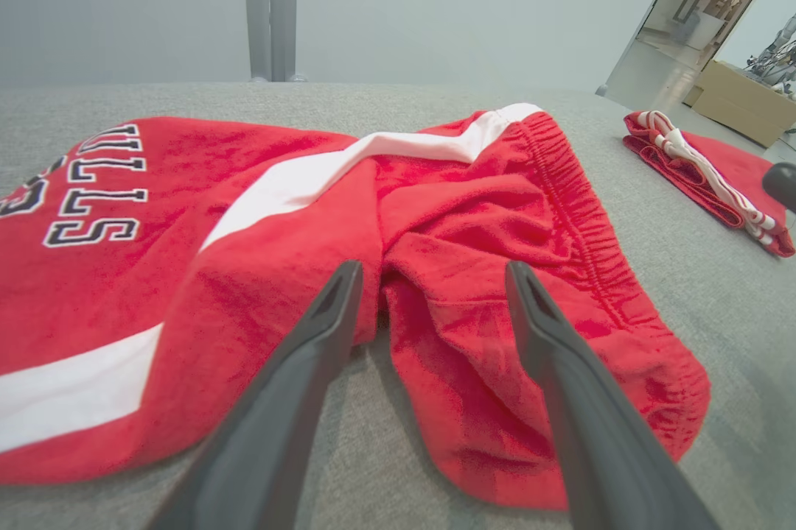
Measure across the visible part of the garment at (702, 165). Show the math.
Real span: about 17.3 cm
Edge pixels: (625, 119), (785, 216)
Span in the image = sqrt((785 - 625)^2 + (216 - 119)^2) = 187 px
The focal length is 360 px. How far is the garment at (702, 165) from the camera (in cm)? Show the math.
Distance from the camera = focal length * real span / span in the image = 360 * 17.3 / 187 = 33.3 cm
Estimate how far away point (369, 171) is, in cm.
15.2
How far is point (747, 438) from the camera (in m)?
0.18
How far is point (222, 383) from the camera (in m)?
0.11
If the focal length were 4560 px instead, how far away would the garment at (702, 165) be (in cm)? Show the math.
Distance from the camera = focal length * real span / span in the image = 4560 * 17.3 / 187 = 421.9 cm
